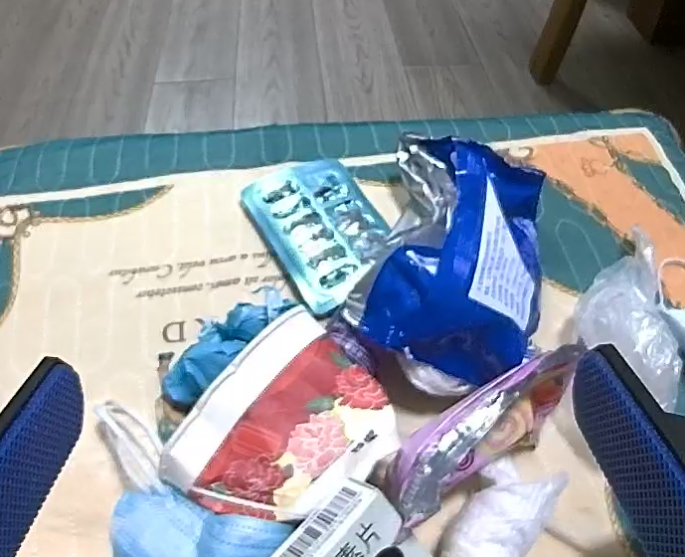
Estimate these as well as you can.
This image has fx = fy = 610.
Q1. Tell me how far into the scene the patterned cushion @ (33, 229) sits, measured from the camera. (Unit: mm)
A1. 346 mm

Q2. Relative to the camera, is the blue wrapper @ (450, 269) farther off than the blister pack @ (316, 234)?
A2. nope

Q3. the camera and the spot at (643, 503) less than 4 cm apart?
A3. nope

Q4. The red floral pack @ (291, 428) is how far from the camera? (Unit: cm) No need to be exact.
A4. 25 cm

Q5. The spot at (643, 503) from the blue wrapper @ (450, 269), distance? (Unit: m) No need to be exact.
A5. 0.18 m

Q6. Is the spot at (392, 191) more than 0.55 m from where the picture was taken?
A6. nope

